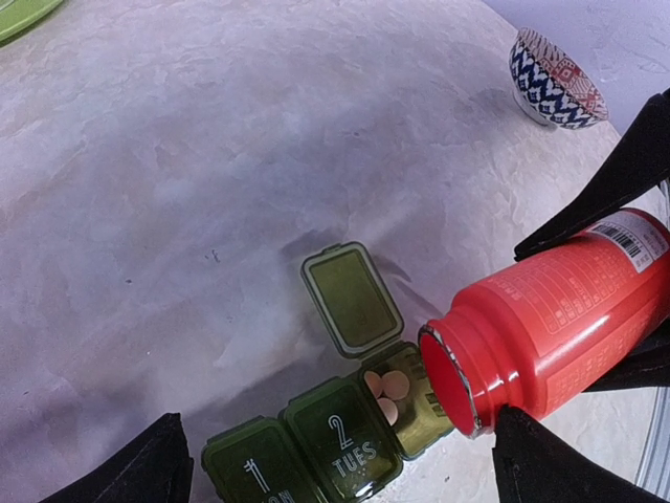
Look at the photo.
> If the wrist camera were remounted upside down, on which side of the gripper would the bottle seen at column 531, row 334 show up in its photos, right or left?
left
> Turning the image 90 degrees counterclockwise, in which half would the patterned bowl seen at column 555, row 93 land, top or bottom?
top
